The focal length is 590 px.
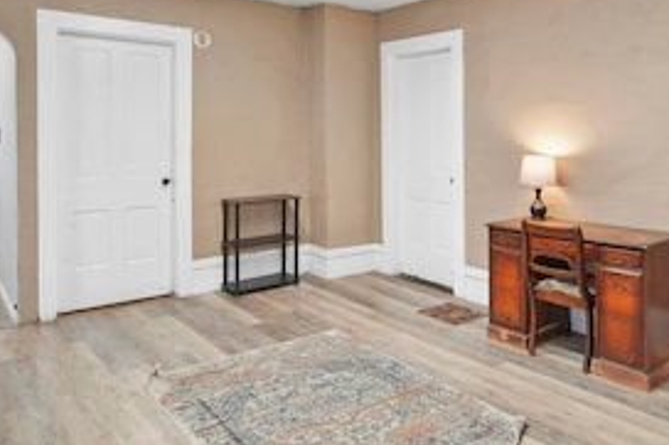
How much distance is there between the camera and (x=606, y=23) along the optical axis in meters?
3.54

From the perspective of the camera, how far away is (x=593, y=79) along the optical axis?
12.0 ft

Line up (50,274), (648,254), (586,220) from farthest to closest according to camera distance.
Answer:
(50,274)
(586,220)
(648,254)

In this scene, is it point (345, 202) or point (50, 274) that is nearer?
point (50, 274)

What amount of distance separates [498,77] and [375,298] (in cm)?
203

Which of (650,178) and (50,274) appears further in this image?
(50,274)

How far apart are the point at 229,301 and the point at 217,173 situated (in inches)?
42.7

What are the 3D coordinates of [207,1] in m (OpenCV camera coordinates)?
(-1.03, -1.90, 4.94)

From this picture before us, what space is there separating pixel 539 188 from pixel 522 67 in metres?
0.91

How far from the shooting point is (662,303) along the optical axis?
10.4 ft

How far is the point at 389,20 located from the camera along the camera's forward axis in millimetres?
5377

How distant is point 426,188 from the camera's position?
5.32 m

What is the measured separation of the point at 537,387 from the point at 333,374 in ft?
3.64

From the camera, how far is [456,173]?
15.8 feet

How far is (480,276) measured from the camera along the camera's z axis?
4.73 m

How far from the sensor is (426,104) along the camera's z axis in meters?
5.21

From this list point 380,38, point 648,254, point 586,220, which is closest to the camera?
point 648,254

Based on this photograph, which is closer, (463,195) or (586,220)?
(586,220)

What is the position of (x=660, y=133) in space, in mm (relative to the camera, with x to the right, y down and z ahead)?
(2003, -545, 3342)

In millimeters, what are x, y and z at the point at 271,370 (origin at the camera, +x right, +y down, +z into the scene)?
(-312, 789, 3574)

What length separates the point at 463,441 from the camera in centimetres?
271

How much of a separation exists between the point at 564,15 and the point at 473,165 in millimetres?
1388

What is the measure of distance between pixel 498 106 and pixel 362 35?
1723 millimetres
